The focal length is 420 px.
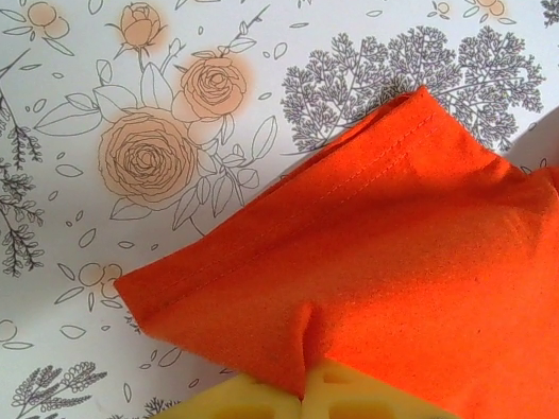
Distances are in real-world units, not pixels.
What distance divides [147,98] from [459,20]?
151 millimetres

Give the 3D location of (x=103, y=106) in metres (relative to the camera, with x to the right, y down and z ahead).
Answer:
(-0.072, -0.042, 0.172)

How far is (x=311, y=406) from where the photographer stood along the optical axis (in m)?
0.067

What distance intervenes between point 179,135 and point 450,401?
160mm

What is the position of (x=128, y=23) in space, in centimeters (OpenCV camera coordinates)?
(-6.3, -7.8, 17.8)

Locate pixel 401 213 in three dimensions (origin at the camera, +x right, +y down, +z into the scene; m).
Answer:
(0.052, 0.002, 0.175)

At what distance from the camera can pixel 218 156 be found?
0.176 metres

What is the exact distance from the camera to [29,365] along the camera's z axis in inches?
6.17

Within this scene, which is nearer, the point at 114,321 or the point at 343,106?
the point at 114,321

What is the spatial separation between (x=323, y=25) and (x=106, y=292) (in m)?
0.148

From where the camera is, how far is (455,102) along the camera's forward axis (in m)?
0.194

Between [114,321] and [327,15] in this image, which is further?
[327,15]

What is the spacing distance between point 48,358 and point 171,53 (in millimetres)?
132

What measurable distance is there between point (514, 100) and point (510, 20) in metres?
0.041

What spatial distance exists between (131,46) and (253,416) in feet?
0.524

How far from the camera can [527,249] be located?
6.41 inches

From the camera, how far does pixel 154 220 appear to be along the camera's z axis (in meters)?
0.170

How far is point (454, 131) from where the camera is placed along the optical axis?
0.187 meters

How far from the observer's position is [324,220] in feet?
0.573

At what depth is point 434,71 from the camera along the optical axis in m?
0.195
